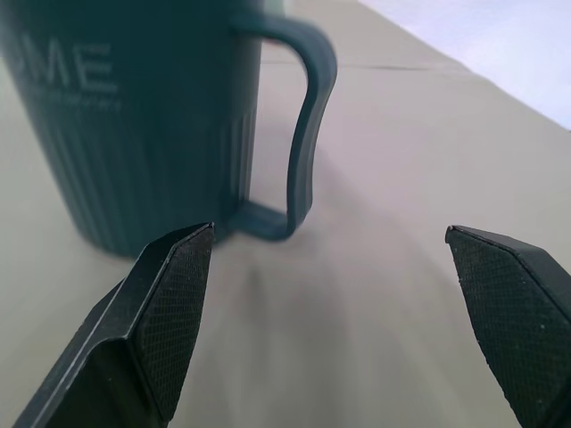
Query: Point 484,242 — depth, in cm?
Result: The range from the camera to point 484,242 is 8.2 cm.
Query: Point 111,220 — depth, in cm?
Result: The range from the camera to point 111,220 is 11.9 cm.
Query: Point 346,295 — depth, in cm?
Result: The range from the camera to point 346,295 is 13.1 cm.
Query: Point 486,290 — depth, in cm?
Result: The range from the camera to point 486,290 is 8.0 cm.
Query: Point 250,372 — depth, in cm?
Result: The range from the camera to point 250,372 is 10.5 cm.
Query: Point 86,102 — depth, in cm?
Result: The range from the camera to point 86,102 is 8.9 cm.
